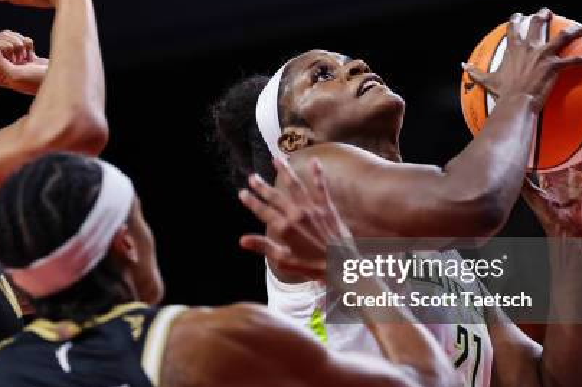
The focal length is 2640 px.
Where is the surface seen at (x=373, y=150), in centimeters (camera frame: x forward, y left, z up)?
(729, -23, 12)

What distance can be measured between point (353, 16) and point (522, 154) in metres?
12.6

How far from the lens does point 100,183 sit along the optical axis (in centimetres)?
517

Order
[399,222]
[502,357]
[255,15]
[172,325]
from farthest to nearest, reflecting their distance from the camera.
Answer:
[255,15]
[502,357]
[399,222]
[172,325]

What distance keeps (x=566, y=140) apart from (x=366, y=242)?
2.61 ft

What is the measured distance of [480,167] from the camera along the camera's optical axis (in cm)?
606

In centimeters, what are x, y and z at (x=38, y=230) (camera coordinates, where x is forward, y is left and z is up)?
(509, 49, -7)

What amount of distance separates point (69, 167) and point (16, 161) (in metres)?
0.64

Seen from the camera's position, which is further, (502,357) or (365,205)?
(502,357)

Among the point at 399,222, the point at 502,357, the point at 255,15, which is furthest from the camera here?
the point at 255,15

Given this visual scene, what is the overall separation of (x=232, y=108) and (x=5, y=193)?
3096 mm

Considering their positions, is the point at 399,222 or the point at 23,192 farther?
the point at 399,222

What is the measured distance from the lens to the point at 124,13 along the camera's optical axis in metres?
20.3

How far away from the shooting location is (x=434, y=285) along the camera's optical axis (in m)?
7.25

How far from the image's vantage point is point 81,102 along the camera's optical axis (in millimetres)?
5824

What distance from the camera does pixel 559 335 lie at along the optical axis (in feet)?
25.4

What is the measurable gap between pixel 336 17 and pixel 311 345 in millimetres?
13929

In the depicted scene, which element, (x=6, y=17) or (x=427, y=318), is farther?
(x=6, y=17)

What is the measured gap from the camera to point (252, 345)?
490cm

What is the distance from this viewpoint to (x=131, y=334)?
5.09 metres

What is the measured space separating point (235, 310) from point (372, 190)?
1426mm

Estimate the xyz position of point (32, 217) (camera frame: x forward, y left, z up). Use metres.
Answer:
(5.09, 0.50, -0.05)

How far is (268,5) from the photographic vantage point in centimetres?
1915
